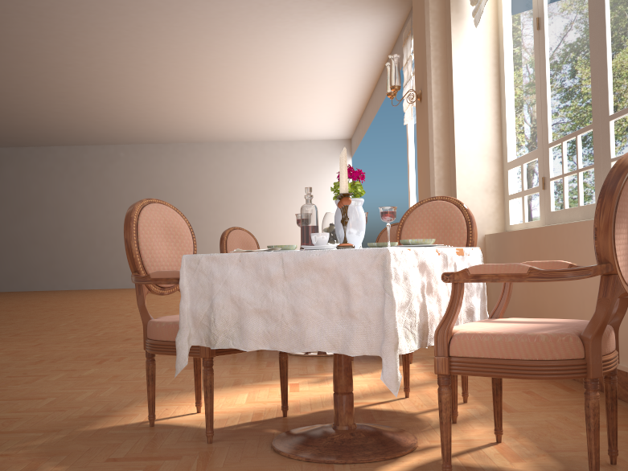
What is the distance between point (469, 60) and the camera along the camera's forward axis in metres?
5.32

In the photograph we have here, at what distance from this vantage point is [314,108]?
1586 centimetres

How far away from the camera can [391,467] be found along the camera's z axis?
7.22ft

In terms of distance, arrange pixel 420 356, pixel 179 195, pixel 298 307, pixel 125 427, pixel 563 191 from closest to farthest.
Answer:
pixel 298 307 < pixel 125 427 < pixel 563 191 < pixel 420 356 < pixel 179 195

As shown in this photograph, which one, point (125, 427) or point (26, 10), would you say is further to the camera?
point (26, 10)

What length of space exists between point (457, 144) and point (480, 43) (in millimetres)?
769

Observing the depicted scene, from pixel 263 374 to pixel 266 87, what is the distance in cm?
1036

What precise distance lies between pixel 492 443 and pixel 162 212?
160cm

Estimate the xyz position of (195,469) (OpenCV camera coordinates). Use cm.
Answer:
(-37, 74, 222)

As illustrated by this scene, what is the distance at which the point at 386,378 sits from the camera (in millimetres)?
1957

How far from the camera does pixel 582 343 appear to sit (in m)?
1.94

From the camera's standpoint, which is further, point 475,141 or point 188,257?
point 475,141

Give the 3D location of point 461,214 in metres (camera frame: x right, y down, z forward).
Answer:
(0.66, -0.10, 3.22)

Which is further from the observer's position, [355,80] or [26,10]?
[355,80]

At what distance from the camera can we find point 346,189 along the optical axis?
222cm

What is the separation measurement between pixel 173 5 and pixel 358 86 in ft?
17.6

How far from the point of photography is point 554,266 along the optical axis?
2.36m

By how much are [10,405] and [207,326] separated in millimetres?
1563

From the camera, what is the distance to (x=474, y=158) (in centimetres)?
530

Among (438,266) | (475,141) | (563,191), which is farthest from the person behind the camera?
(475,141)

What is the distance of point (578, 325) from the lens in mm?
2112

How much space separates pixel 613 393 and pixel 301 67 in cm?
1090

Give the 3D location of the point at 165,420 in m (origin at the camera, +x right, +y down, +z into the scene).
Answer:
(-0.62, 0.77, 2.93)
